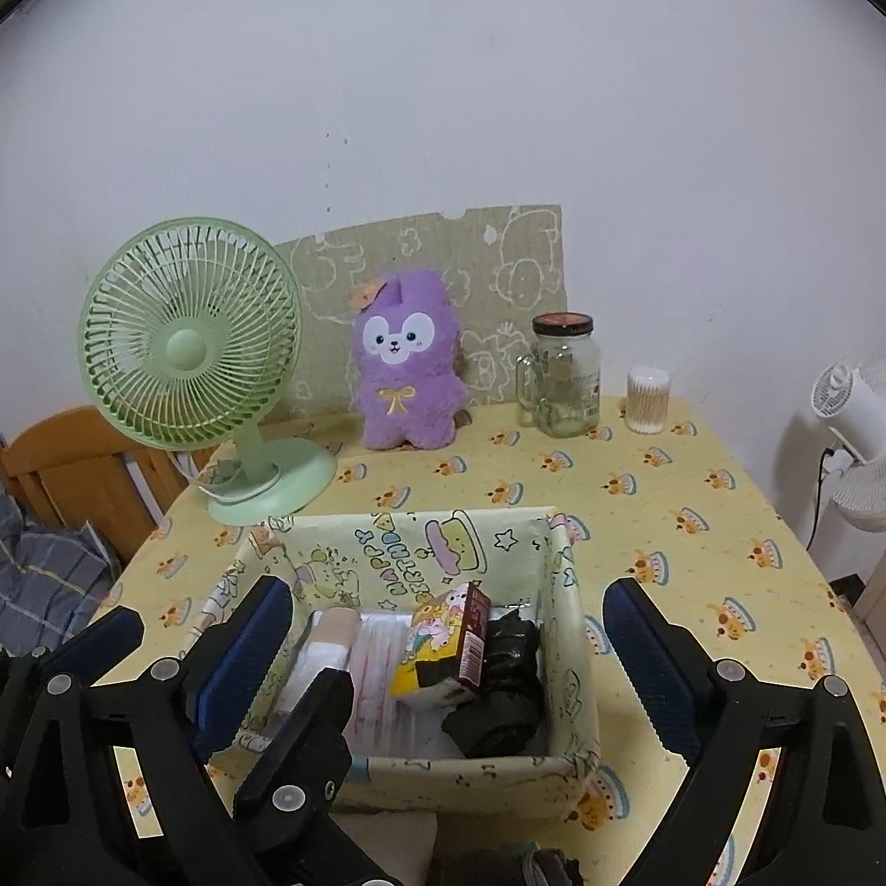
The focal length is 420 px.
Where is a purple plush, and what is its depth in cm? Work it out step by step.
Position in the image: (406, 367)
Edges: (354, 361), (456, 358)
Size in the image = √((456 - 354)² + (361 - 358)²) = 102 px
True size ≈ 12.8 cm
Depth = focal length × true size / size in the image = 420 × 12.8 / 102 = 52.7 cm
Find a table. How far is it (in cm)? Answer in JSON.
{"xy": [689, 490], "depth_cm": 37.8}
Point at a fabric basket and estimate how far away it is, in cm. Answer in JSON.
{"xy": [570, 655], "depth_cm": 15.8}
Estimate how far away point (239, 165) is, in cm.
42.4
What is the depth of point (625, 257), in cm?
48.4
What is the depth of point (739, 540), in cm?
30.6
